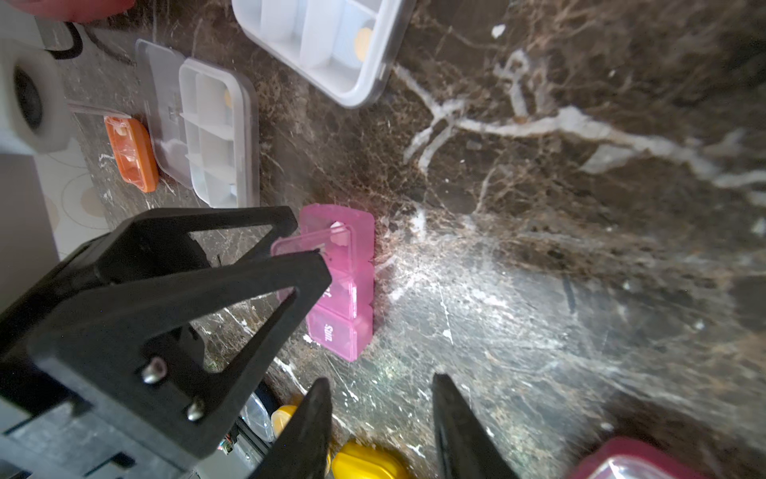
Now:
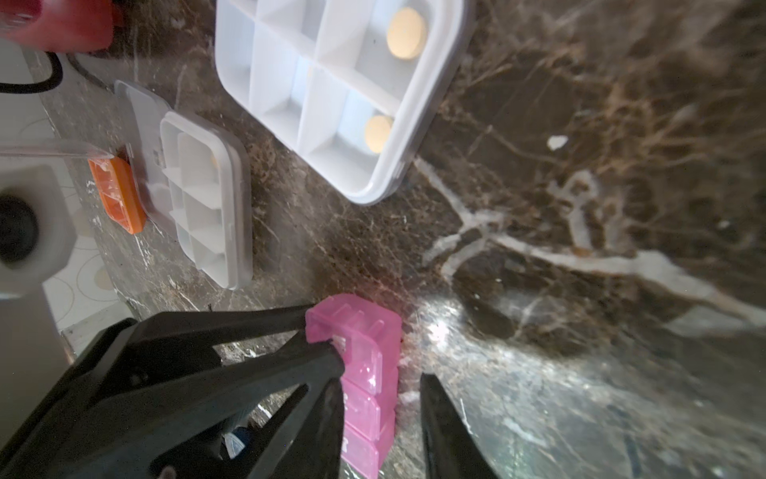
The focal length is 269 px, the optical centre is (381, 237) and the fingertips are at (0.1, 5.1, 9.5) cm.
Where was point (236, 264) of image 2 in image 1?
[245, 194]
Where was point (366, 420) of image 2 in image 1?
[345, 300]
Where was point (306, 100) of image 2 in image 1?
[307, 21]
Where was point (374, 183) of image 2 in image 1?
[360, 82]
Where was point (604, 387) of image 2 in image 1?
[544, 236]
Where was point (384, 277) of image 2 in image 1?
[373, 183]
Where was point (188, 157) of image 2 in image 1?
[204, 96]
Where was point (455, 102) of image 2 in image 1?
[424, 12]
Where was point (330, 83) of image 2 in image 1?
[325, 3]
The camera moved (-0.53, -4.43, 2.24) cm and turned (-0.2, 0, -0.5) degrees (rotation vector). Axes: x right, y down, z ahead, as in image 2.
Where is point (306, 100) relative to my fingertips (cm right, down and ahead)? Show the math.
Same point in image 1: (307, 21)
Lens distortion: small, but non-square pixels can throw off triangulation
Depth by eye ≈ 8.6 cm
Right of the camera ≈ -2.4 cm
Down from the camera ≈ -4.1 cm
Offset = (right, down, depth) − fingertips = (-2.4, -4.1, 8.6) − (0.1, 5.1, 9.5) = (-2.5, -9.2, -0.9) cm
Between the fingers? no
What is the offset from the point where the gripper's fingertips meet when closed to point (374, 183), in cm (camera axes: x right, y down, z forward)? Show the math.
Same point in image 1: (360, 82)
Lens distortion: small, but non-square pixels can throw off triangulation
Depth by eye ≈ 8.9 cm
Right of the camera = (x − centre x) × depth / focal length = (374 − 381) × 8.9 / 269 = -0.2 cm
Down from the camera = (y − centre y) × depth / focal length = (183 − 237) × 8.9 / 269 = -1.8 cm
Offset = (right, down, depth) − fingertips = (-0.2, -1.8, 8.9) − (0.1, 5.1, 9.5) = (-0.3, -6.9, -0.6) cm
Between the fingers? no
